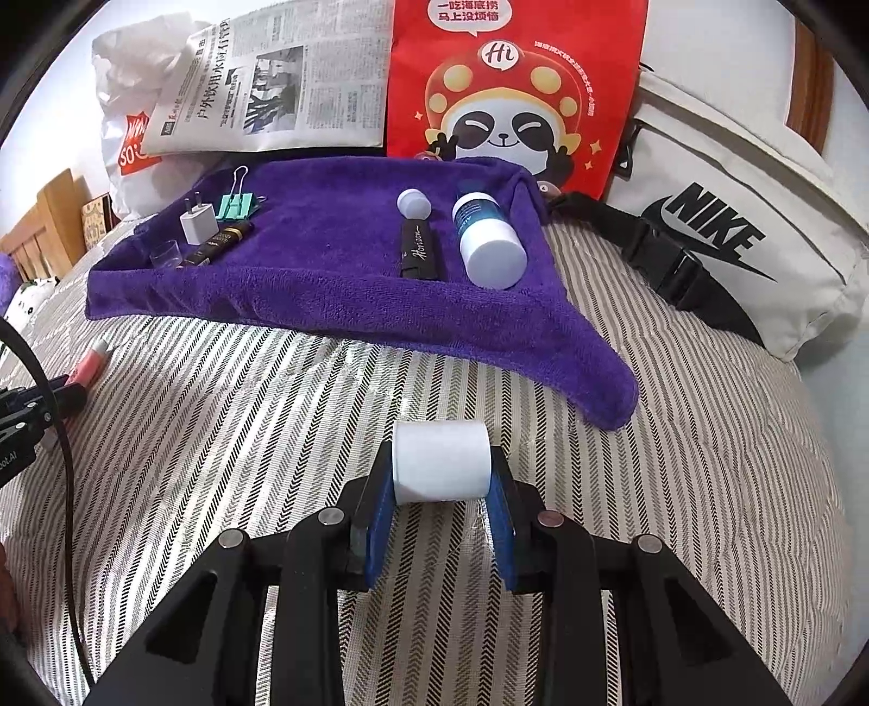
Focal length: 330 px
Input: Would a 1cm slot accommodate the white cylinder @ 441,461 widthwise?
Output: No.
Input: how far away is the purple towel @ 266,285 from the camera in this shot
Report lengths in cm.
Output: Close to 13.7cm.
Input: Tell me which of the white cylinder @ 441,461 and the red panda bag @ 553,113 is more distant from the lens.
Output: The red panda bag is further.
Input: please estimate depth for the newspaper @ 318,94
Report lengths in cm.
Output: It's 23.5cm away.
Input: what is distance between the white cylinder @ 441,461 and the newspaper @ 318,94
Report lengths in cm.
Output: My estimate is 35.7cm.
